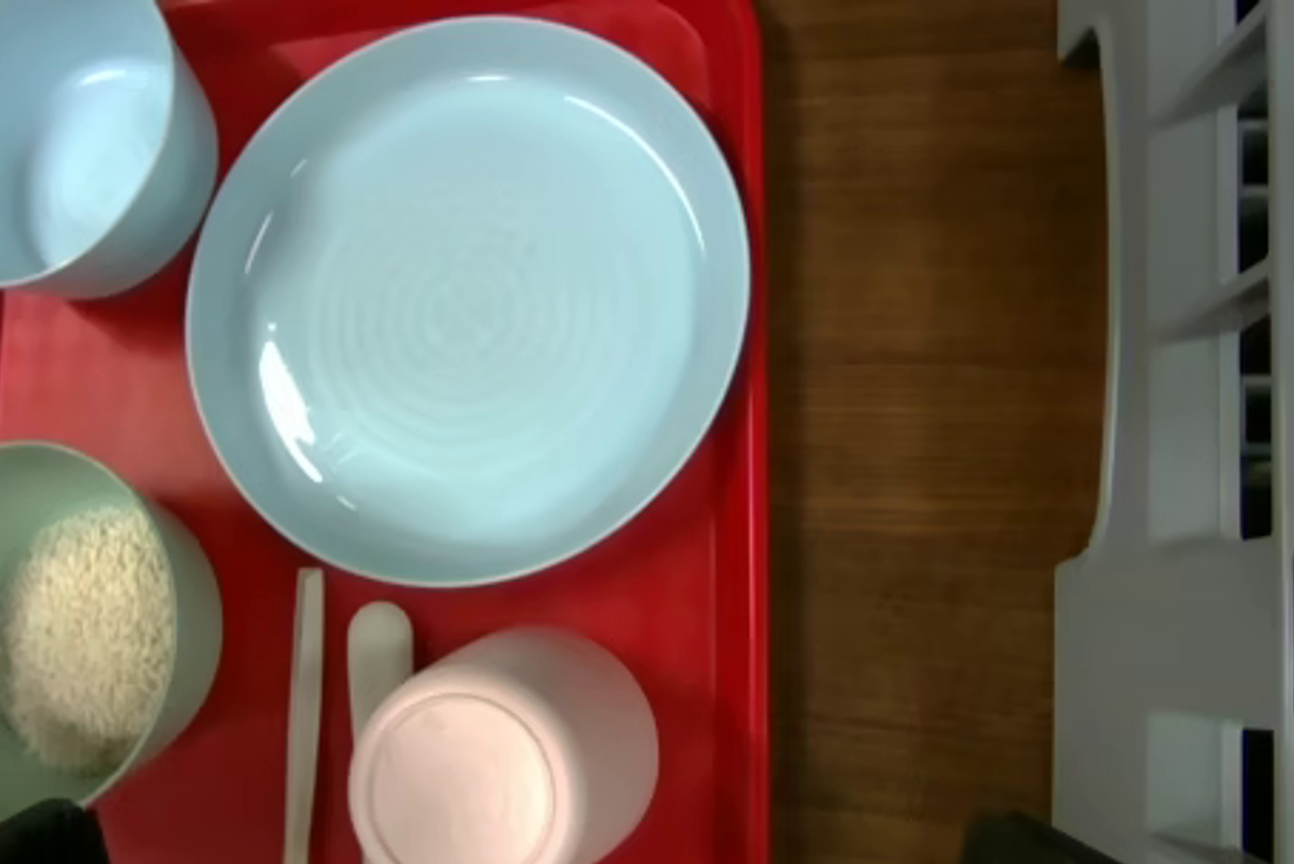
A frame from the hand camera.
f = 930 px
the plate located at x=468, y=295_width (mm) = 186
